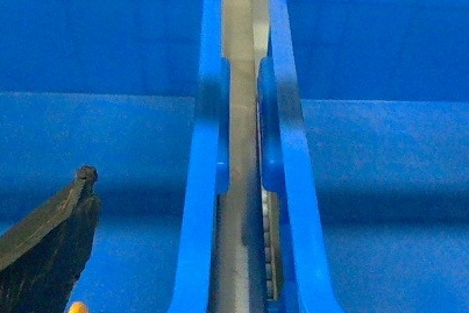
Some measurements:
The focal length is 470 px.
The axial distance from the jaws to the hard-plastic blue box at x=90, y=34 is 34 centimeters.
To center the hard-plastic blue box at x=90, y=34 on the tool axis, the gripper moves 17 centimeters to the left and 11 centimeters down.
